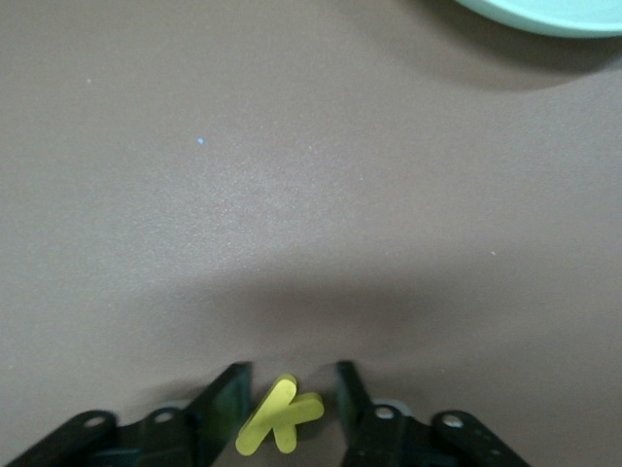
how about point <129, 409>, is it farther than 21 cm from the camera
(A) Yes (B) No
B
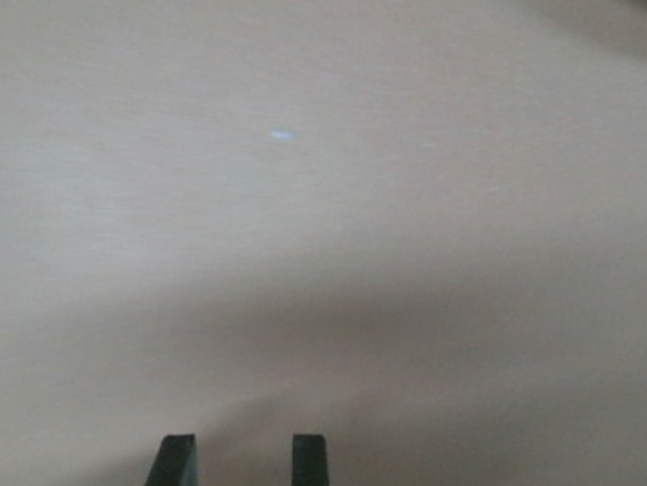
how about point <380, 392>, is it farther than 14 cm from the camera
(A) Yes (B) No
A
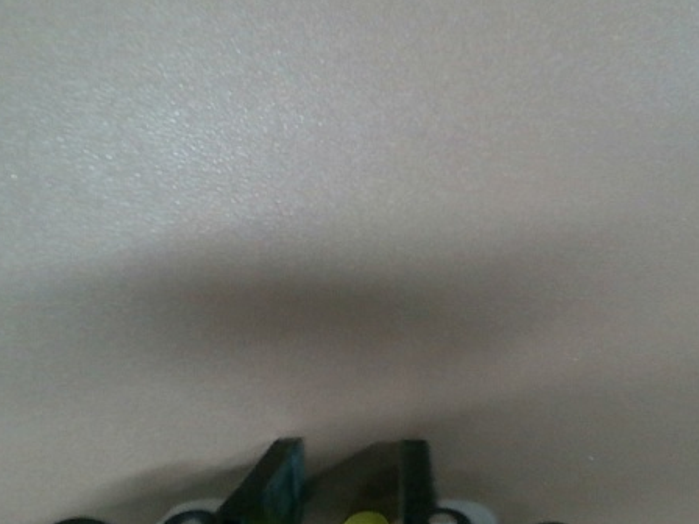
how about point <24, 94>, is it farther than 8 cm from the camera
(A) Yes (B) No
A
